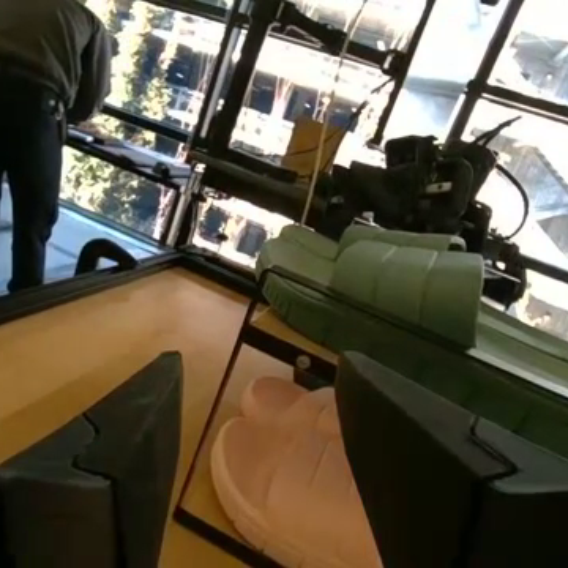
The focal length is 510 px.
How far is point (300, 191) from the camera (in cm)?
111.7
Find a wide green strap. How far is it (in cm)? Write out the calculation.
Location: (414, 283)
Endpoints: (331, 282), (478, 301)
Apparent size = sqrt((478 - 331)^2 + (301 - 282)^2) = 148 px
True size: about 6.7 cm
Distance from the camera = focal length * true size / apparent size = 510 * 6.7 / 148 = 23.1 cm
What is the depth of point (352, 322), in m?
0.249
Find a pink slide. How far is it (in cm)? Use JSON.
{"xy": [291, 504], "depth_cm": 36.0}
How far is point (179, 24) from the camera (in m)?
3.285
